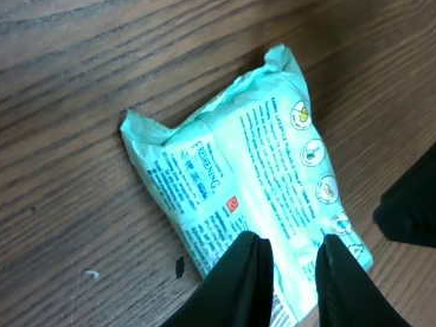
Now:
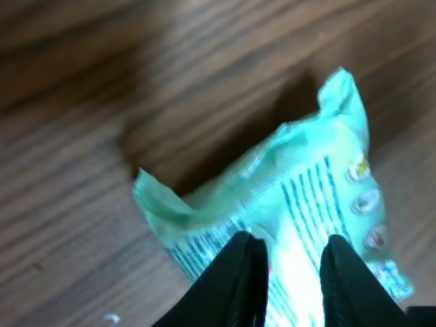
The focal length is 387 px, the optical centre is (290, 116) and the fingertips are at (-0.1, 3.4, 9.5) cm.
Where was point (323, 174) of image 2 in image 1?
[272, 115]
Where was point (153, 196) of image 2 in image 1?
[137, 128]
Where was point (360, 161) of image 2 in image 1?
[302, 109]
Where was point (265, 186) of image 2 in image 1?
[227, 113]
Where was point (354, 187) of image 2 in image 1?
[300, 133]
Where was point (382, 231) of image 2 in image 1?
[330, 182]
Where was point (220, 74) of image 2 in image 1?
[190, 54]
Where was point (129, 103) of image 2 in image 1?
[119, 69]
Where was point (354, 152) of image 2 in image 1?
[296, 100]
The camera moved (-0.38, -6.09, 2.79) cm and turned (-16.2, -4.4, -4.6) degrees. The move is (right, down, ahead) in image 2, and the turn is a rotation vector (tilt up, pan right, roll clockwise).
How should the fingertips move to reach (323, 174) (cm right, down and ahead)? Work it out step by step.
Same point in image 1: (272, 115)
Lens distortion: small
Corrected for the turn = (272, 115) rotated by (16.2, 4.4, 4.6) degrees = (306, 2)
Disparity in y = 2 − 174 = -172 px
Pixels from centre = 2 − 116 = -114 px
Depth = (focal length × move down − pixels from centre × move ahead) ÷ disparity = (387 × (-6.09) − (-114) × 2.79) ÷ (-172) = (-2356.83 − (-318.06)) ÷ (-172) = -2038.77 ÷ (-172) = 11.9 cm
Right of the camera = (x − centre x) × depth ÷ focal length = (323 − 290) × 11.9 ÷ 387 = 1.0 cm
Down from the camera = (y − centre y) × depth ÷ focal length = (174 − 116) × 11.9 ÷ 387 = 1.8 cm
Offset = (right, down, depth) − fingertips = (1.0, 1.8, 11.9) − (-0.1, 3.4, 9.5) = (1.1, -1.6, 2.4) cm
Between the fingers? no
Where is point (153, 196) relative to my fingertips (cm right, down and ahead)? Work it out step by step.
Same point in image 1: (137, 128)
Lens distortion: small
Corrected for the turn = (137, 128) rotated by (16.2, 4.4, 4.6) degrees = (170, 6)
Disparity in y = 6 − 196 = -190 px
Pixels from centre = 6 − 116 = -110 px
Depth = (focal length × move down − pixels from centre × move ahead) ÷ disparity = (387 × (-6.09) − (-110) × 2.79) ÷ (-190) = (-2356.83 − (-306.9)) ÷ (-190) = -2049.93 ÷ (-190) = 10.8 cm
Right of the camera = (x − centre x) × depth ÷ focal length = (153 − 290) × 10.8 ÷ 387 = -3.8 cm
Down from the camera = (y − centre y) × depth ÷ focal length = (196 − 116) × 10.8 ÷ 387 = 2.2 cm
Offset = (right, down, depth) − fingertips = (-3.8, 2.2, 10.8) − (-0.1, 3.4, 9.5) = (-3.7, -1.2, 1.3) cm
Between the fingers? no
